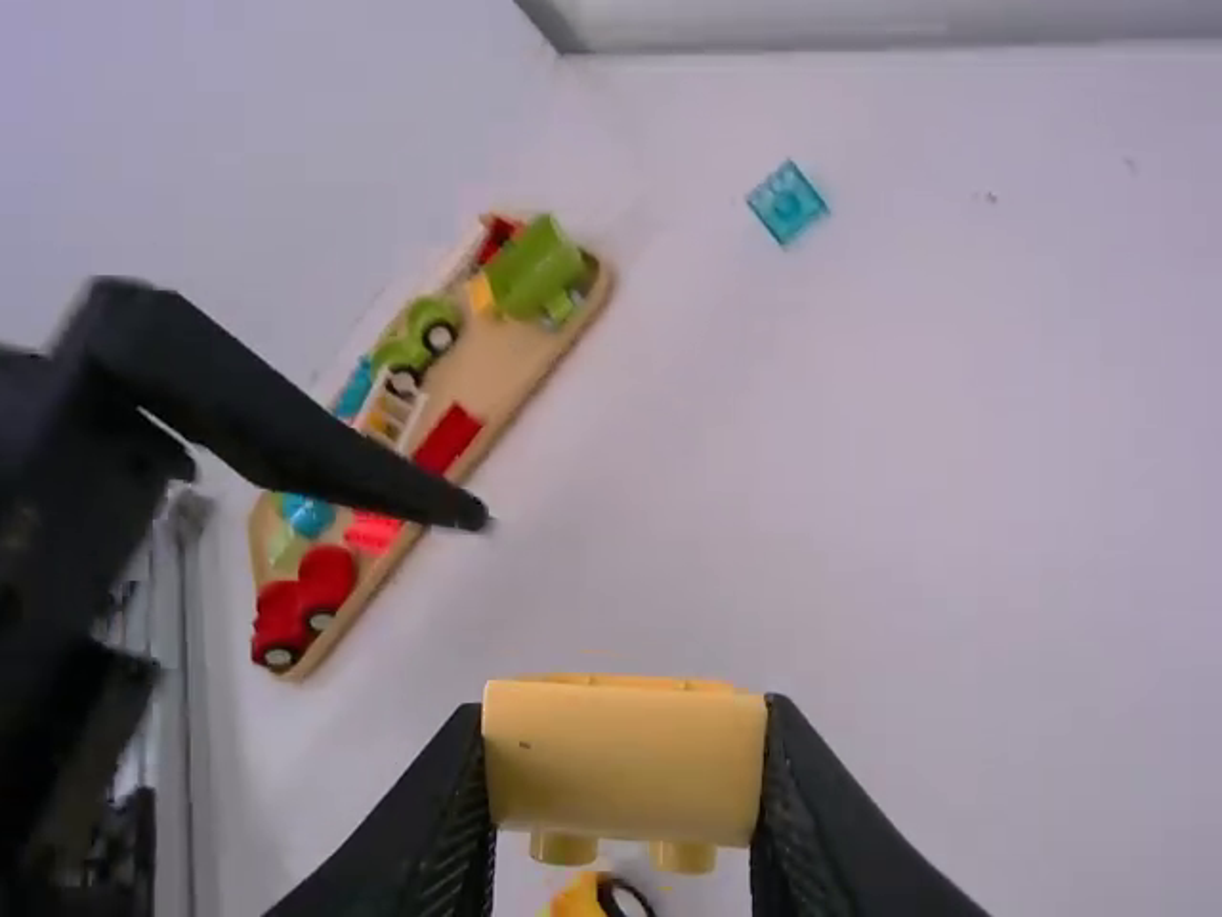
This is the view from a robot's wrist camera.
Compared to 94 mm, is the green car at (x=426, y=333) wider?
a) No
b) Yes
a)
How big is the green car at (x=426, y=333) along its longest side?
a) 84 mm
b) 118 mm
a)
